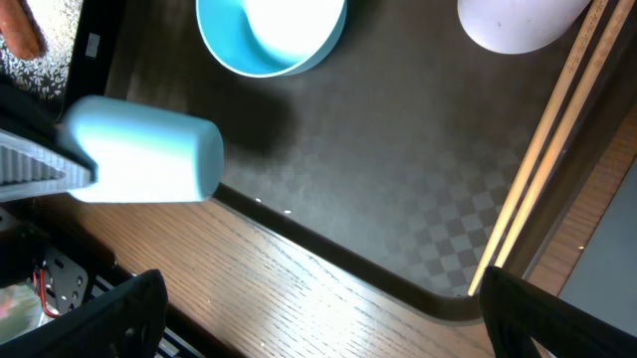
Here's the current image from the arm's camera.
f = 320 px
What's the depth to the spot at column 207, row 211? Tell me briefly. Approximately 31.8 centimetres.
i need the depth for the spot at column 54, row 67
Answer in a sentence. The depth is 36.6 centimetres.
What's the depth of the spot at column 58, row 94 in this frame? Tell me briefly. 36.9 centimetres from the camera.
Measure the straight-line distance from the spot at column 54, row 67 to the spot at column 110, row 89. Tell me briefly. Close to 9.9 centimetres.
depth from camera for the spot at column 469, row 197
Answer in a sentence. I'd estimate 23.8 centimetres.
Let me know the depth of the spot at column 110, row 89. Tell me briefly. Roughly 33.4 centimetres from the viewpoint.
